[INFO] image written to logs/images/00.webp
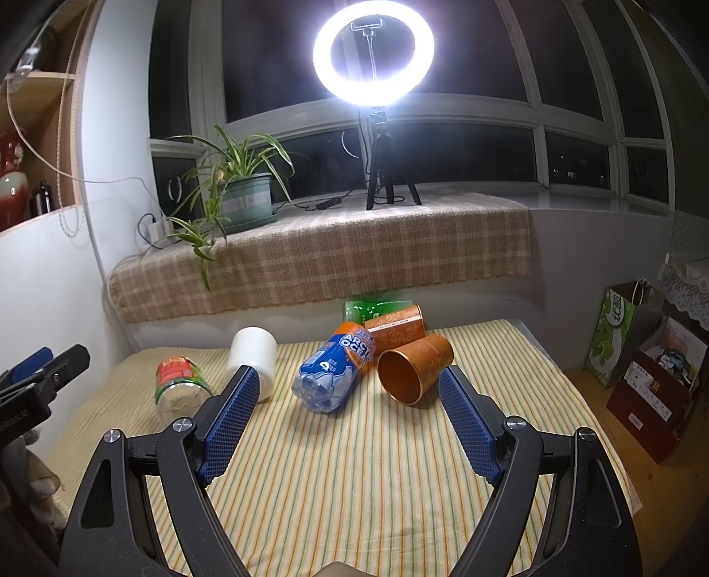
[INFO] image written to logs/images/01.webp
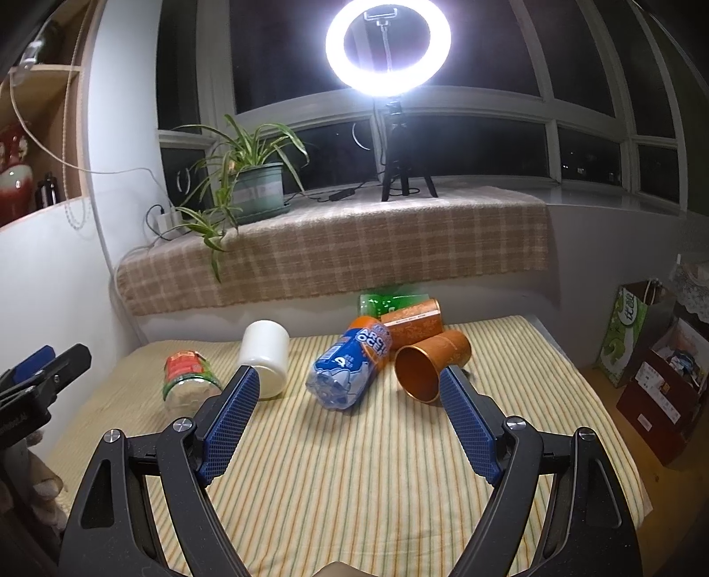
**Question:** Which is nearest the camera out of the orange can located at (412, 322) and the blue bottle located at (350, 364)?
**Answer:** The blue bottle

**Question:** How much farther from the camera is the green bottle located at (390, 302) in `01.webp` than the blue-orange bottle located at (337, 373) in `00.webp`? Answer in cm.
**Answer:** 13.0 centimeters

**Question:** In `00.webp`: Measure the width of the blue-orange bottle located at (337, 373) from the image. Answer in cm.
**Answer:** Approximately 6.1 centimeters

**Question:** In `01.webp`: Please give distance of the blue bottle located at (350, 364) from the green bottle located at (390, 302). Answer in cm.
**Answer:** Approximately 16.2 centimeters

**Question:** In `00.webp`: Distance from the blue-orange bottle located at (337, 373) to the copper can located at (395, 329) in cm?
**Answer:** Approximately 11.7 centimeters

